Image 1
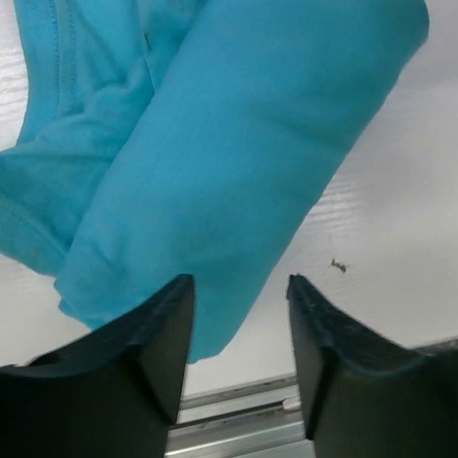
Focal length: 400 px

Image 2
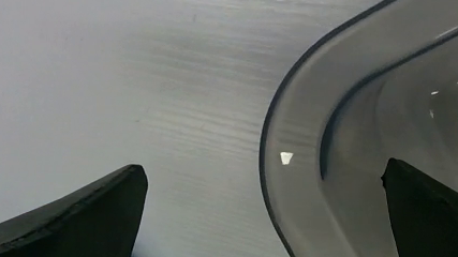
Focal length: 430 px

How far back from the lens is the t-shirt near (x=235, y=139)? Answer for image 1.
~182mm
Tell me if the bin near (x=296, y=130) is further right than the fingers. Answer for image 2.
yes
